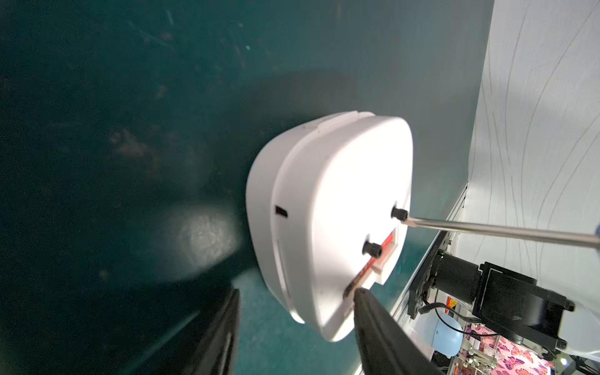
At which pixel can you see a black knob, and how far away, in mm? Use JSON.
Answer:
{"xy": [399, 214], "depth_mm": 108}

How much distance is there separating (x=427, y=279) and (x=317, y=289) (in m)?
0.37

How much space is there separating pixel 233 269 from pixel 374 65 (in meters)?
0.14

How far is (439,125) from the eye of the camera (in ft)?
0.92

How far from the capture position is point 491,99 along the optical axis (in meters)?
0.47

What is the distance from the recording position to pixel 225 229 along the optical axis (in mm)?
85

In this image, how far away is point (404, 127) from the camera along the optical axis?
10.1cm

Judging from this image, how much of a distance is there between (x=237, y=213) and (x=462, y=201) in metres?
0.66

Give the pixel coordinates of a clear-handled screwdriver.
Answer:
(487, 230)

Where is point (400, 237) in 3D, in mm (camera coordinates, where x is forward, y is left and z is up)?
(122, -60, -30)

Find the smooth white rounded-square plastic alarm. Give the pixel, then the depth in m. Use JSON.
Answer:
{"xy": [340, 194], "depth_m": 0.072}

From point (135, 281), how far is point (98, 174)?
0.110 ft

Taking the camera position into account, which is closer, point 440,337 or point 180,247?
point 180,247

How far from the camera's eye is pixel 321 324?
0.08m

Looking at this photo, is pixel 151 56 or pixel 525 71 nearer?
pixel 151 56

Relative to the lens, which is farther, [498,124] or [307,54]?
[498,124]

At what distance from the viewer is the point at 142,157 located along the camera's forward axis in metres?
0.06

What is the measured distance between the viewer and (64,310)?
0.185 ft

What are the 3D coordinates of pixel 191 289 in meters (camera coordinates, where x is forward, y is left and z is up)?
(0.080, 0.041, -0.038)

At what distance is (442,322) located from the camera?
1.918 ft

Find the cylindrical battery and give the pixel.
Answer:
(387, 242)
